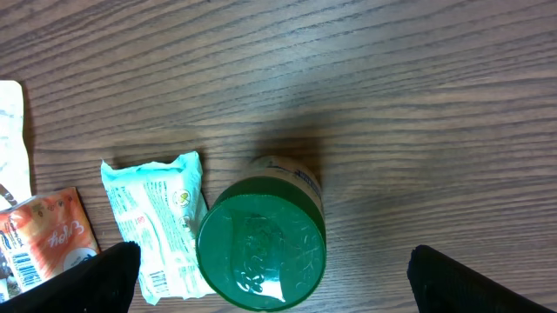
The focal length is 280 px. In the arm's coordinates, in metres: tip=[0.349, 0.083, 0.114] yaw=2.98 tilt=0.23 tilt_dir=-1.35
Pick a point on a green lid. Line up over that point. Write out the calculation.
Green lid: at (262, 252)
Spot straight below the gripper: (282, 214)
Error right in the image ≈ -0.010 m
Error up in the image ≈ -0.020 m
Image right, in the arm's axes = (cos(yaw), sin(yaw)) = (cos(2.98), sin(2.98)) = (-0.987, 0.161)
Image up, in the arm's axes = (-sin(yaw), cos(yaw)) = (-0.161, -0.987)
Move = error right * image right + error up * image up = -0.010 * (-0.987, 0.161) + (-0.020) * (-0.161, -0.987) = (0.013, 0.018) m
Goal = tip + move = (0.349, 0.083) + (0.013, 0.018) = (0.362, 0.101) m
Distance to move = sqrt(0.013^2 + 0.018^2) = 0.022 m
Already lined up (within 0.02 m)? 0.022 >= 0.02, so no
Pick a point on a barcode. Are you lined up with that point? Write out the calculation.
Barcode: at (157, 276)
Spot straight below the gripper: (282, 214)
Error right in the image ≈ -0.106 m
Error up in the image ≈ -0.090 m
Image right, in the arm's axes = (cos(yaw), sin(yaw)) = (cos(2.98), sin(2.98)) = (-0.987, 0.161)
Image up, in the arm's axes = (-sin(yaw), cos(yaw)) = (-0.161, -0.987)
Move = error right * image right + error up * image up = -0.106 * (-0.987, 0.161) + (-0.090) * (-0.161, -0.987) = (0.119, 0.072) m
Goal = tip + move = (0.349, 0.083) + (0.119, 0.072) = (0.468, 0.155) m
Distance to move = sqrt(0.119^2 + 0.072^2) = 0.139 m
Lined up (within 0.02 m)? 0.139 >= 0.02, so no
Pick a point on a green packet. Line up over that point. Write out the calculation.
Green packet: at (153, 189)
Spot straight below the gripper: (282, 214)
Error right in the image ≈ -0.095 m
Error up in the image ≈ -0.012 m, ignoring height (the point only appears above the landing spot because of the viewpoint)
Image right, in the arm's axes = (cos(yaw), sin(yaw)) = (cos(2.98), sin(2.98)) = (-0.987, 0.161)
Image up, in the arm's axes = (-sin(yaw), cos(yaw)) = (-0.161, -0.987)
Move = error right * image right + error up * image up = -0.095 * (-0.987, 0.161) + (-0.012) * (-0.161, -0.987) = (0.096, -0.003) m
Goal = tip + move = (0.349, 0.083) + (0.096, -0.003) = (0.445, 0.080) m
Distance to move = sqrt(0.096^2 + (-0.003)^2) = 0.096 m
Already lined up (within 0.02 m)? 0.096 >= 0.02, so no
